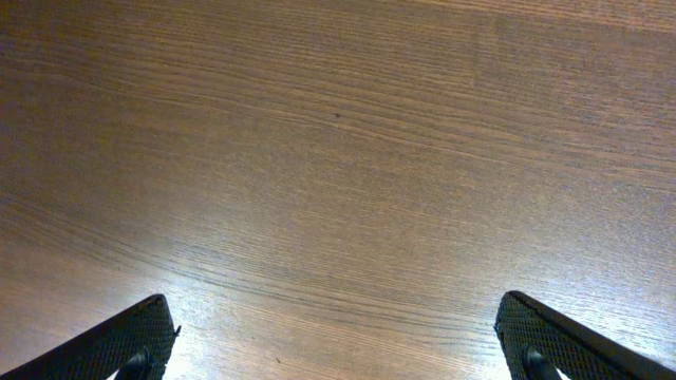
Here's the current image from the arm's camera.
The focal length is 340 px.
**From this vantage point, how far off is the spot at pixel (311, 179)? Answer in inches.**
11.5 in

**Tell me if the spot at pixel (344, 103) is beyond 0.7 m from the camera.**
No

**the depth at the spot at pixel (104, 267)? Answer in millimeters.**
348 mm

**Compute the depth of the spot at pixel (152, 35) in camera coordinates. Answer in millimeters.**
291 mm

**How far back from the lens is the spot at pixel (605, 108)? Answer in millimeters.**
246 mm

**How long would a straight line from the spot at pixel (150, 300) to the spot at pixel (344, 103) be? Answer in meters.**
0.219 m

